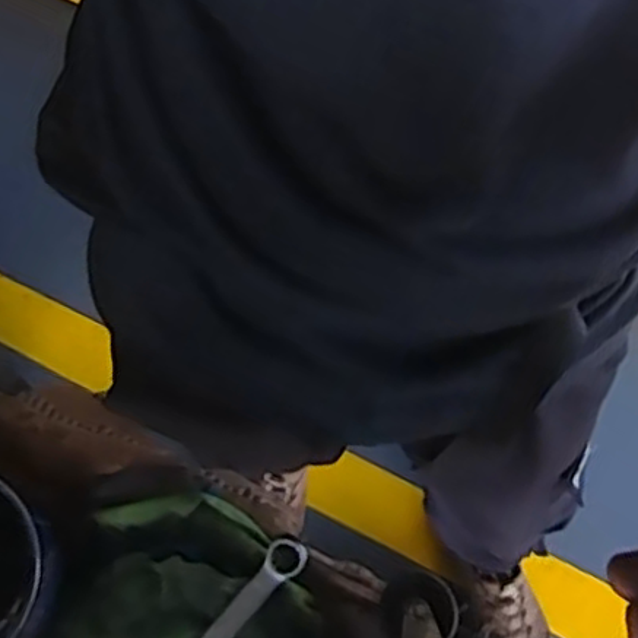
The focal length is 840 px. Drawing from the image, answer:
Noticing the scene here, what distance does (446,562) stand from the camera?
1298 mm

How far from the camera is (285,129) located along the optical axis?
0.306 meters

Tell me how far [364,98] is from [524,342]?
0.187 metres

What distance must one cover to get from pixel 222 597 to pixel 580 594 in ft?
3.110

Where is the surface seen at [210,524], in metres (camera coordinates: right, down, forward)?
(-0.058, 0.109, 0.463)

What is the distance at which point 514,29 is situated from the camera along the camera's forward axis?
0.217 meters

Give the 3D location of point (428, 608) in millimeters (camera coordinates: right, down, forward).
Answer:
(55, 144, 442)

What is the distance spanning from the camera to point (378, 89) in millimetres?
260

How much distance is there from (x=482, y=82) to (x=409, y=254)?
3.67 inches

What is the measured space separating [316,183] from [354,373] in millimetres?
124

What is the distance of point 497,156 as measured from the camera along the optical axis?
0.881 feet

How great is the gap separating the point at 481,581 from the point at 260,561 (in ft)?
2.763

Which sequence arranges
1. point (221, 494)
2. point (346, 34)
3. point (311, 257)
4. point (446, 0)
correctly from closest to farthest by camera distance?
point (446, 0)
point (346, 34)
point (311, 257)
point (221, 494)

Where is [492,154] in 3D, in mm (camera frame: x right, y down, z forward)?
(55, -53, 266)

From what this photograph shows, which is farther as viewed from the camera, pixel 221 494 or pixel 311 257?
pixel 221 494

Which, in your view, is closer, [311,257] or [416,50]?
[416,50]

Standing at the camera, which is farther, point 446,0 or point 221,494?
point 221,494

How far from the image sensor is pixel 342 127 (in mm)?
289

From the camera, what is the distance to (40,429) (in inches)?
18.89

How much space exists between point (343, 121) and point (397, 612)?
273 millimetres

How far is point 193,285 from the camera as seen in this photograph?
0.405 m

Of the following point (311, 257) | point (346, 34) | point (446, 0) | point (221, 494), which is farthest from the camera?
point (221, 494)

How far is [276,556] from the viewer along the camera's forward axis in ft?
1.502
